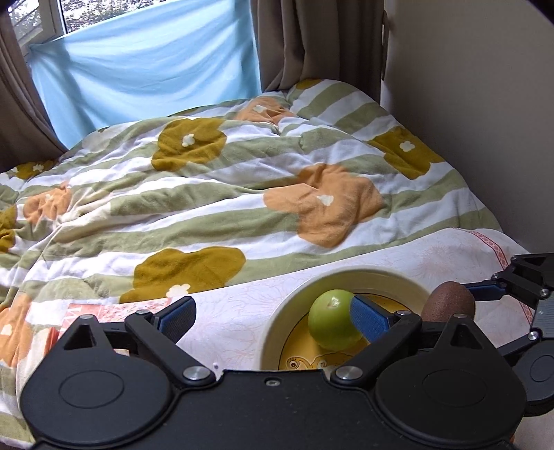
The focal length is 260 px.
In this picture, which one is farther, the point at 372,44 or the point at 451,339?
the point at 372,44

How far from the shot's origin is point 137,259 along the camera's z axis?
550 millimetres

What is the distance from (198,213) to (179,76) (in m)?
0.910

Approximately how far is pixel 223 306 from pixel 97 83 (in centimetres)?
134.7

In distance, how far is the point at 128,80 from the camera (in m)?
0.950

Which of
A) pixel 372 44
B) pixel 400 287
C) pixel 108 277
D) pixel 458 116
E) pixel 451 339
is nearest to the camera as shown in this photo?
pixel 451 339

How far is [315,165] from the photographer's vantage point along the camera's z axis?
0.671 m

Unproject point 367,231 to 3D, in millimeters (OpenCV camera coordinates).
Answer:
(211, -21, 559)

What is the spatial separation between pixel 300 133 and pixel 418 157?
0.366 meters

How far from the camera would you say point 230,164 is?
674 mm

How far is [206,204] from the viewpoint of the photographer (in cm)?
62.5

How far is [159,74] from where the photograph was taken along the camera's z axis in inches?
38.90

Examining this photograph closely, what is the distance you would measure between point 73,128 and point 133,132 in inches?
25.46

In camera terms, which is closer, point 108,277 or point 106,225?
point 108,277

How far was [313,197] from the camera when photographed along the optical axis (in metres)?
0.604

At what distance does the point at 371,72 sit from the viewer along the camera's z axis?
3.307 ft

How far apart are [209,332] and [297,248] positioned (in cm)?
30.5

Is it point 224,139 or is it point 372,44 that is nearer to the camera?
point 224,139

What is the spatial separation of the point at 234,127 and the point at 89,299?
62.0 centimetres

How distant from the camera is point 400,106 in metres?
1.002

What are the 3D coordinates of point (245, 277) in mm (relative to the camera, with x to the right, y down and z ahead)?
(-52, 68, 477)

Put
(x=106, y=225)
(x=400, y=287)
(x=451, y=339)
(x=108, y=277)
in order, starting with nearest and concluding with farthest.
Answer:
(x=451, y=339) < (x=400, y=287) < (x=108, y=277) < (x=106, y=225)

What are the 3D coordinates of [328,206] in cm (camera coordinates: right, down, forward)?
(12.6, -7.8, 58.6)
